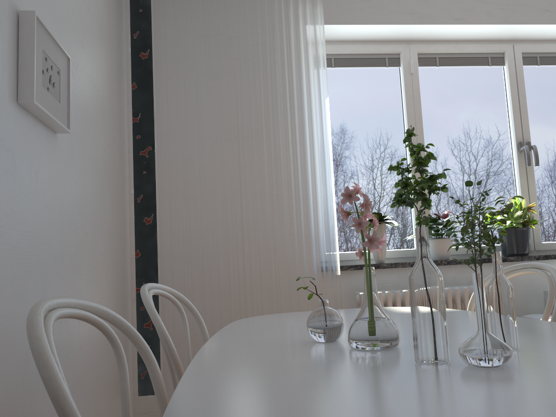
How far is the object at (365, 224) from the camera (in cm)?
102.1
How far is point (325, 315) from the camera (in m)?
1.082
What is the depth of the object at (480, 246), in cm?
79.9
